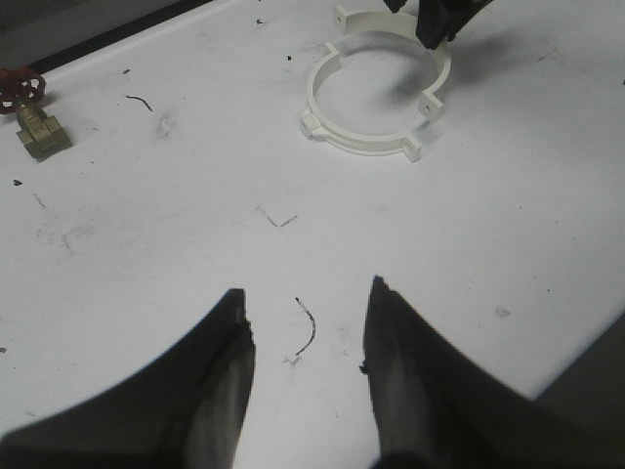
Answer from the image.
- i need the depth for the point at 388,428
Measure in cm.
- 10.2 centimeters
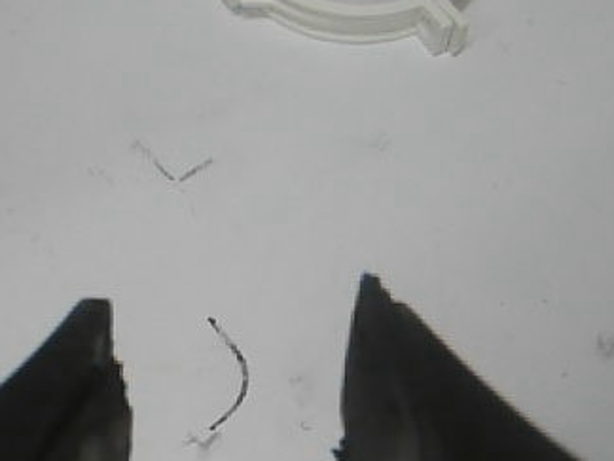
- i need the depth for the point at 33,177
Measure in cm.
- 38.0 centimeters
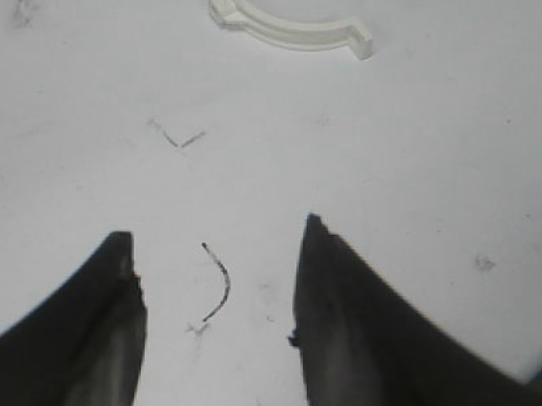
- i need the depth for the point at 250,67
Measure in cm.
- 40.9 centimeters
